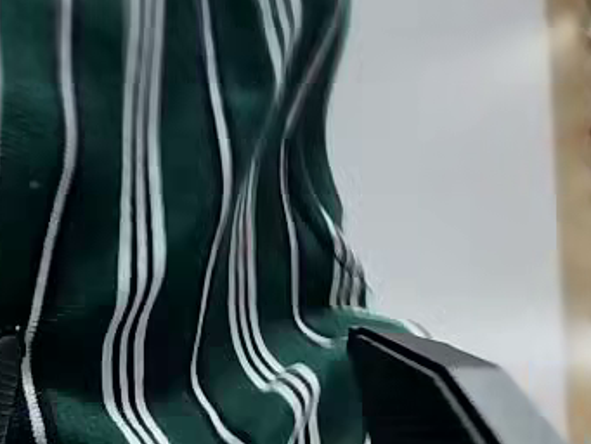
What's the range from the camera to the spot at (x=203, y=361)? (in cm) 12.1 cm
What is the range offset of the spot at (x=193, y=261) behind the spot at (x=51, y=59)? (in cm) 2.6 cm
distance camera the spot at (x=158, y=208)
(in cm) 11.6 cm
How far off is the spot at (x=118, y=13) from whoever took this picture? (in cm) 11.2 cm
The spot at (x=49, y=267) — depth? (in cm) 9.5 cm
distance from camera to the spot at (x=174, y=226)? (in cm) 11.9 cm
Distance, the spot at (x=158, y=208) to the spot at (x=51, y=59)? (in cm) 3.6 cm
